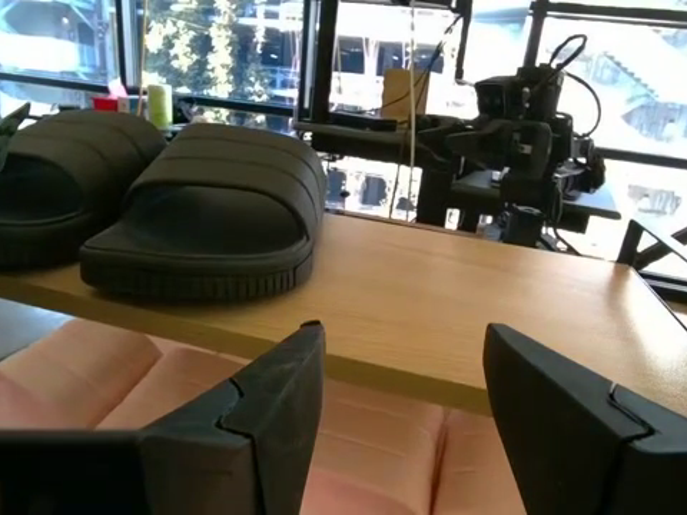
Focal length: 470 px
### how far away is point x=568, y=479 from the camera in this shot
Answer in meters.
0.067 meters

### how far away is point x=269, y=414 from the camera in this shot
Answer in meters.
0.064 meters

### how far away is point x=289, y=392 from the camera in this shot
Answer in meters.
0.073 meters

